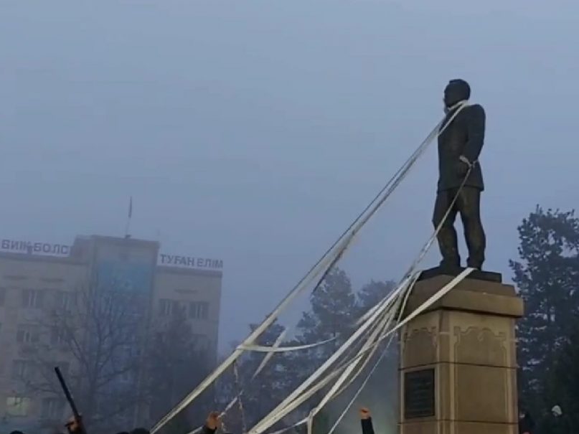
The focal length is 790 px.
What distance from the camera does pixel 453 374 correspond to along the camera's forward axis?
796 centimetres

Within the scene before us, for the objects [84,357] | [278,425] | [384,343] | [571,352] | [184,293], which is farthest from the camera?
[184,293]

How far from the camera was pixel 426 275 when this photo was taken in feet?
28.8

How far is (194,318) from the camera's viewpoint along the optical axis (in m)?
67.8

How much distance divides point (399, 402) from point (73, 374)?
46.0 meters

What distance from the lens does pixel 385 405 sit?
108 ft

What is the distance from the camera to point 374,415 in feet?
106

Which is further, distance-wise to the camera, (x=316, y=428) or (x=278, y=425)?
(x=278, y=425)

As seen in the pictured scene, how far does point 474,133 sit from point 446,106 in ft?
1.80

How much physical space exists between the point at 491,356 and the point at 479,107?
2.79 meters

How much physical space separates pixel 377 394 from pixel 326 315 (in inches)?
428

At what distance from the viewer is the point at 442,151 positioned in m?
9.12

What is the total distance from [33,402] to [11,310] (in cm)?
851

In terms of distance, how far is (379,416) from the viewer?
31795 millimetres

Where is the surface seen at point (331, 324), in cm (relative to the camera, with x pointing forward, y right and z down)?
(4401, 231, 599)

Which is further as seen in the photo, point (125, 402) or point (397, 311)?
point (125, 402)

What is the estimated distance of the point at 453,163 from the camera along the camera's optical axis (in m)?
8.93

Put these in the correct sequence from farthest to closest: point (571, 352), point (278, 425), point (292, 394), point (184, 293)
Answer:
point (184, 293) → point (278, 425) → point (571, 352) → point (292, 394)

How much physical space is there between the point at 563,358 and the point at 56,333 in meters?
38.5

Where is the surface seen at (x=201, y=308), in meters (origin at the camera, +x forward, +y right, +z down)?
(68.59, -7.63, 8.01)

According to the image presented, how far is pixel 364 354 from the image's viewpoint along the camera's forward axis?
7936 millimetres

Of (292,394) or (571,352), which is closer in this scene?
(292,394)

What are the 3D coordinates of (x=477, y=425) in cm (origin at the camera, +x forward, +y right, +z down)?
(796, 188, 208)
